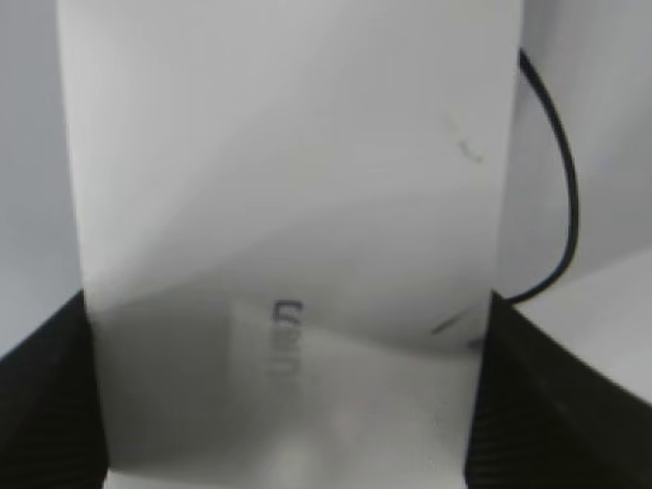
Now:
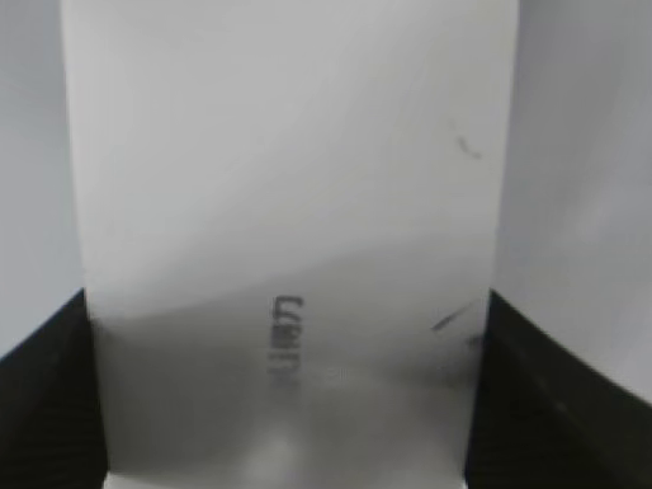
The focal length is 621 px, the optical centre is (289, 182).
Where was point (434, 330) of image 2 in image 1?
moved
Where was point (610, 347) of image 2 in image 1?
hidden
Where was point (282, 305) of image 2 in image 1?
moved
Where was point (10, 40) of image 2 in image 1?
out of view
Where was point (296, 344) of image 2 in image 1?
moved
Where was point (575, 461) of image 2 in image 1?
on the gripper
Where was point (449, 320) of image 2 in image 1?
moved
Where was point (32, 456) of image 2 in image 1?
on the gripper
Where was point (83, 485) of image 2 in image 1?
on the gripper
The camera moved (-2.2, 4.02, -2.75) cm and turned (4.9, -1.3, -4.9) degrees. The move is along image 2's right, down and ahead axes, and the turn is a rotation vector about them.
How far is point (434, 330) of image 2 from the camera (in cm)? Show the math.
In image 1: it moved, so can't triangulate
Depth by eye ≈ 9.4 cm
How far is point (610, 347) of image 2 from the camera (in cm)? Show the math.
In image 1: hidden, so can't triangulate
Depth by eye ≈ 16.0 cm
